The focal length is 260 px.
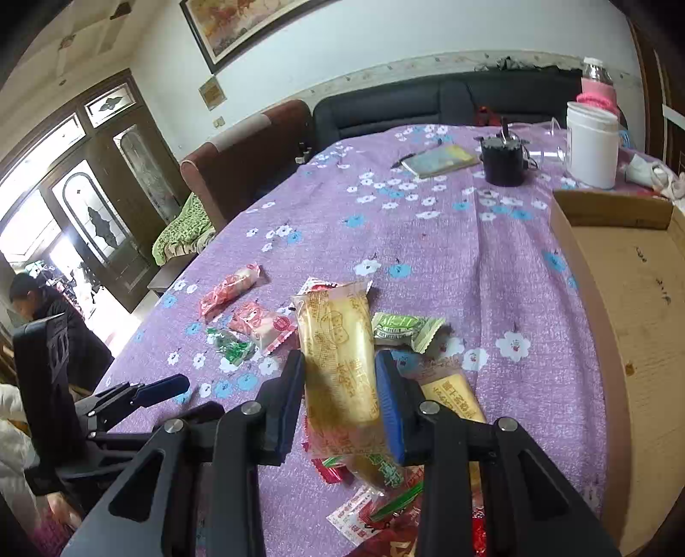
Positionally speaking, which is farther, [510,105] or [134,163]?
[134,163]

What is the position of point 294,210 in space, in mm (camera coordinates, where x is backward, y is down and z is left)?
(-396, -122, 72)

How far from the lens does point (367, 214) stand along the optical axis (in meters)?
0.32

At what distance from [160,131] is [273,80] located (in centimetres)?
196.1

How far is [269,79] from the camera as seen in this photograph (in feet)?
4.87

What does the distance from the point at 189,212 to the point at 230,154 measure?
1316mm

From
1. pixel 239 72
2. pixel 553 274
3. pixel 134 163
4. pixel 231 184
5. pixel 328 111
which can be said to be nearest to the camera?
pixel 553 274

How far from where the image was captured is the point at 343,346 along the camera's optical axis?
0.396ft

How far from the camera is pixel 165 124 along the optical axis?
220.5 cm

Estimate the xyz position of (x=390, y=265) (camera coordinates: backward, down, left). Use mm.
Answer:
(-241, -21, -47)

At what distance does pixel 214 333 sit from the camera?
0.846 feet

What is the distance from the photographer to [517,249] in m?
0.19

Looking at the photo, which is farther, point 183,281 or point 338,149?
point 338,149

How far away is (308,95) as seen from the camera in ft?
4.95

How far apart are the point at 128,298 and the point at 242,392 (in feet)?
10.04

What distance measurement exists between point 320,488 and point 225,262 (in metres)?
0.33

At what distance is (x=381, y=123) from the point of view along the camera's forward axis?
1239mm

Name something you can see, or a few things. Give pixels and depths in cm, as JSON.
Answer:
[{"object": "yellow biscuit packet", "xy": [338, 356], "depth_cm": 11.9}]
